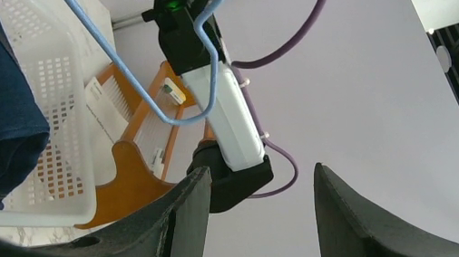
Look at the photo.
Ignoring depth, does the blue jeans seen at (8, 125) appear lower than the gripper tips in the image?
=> No.
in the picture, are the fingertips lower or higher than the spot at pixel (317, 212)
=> Higher.
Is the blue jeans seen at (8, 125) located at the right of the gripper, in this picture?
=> No.
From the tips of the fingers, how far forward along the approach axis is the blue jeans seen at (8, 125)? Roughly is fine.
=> About 11 cm.
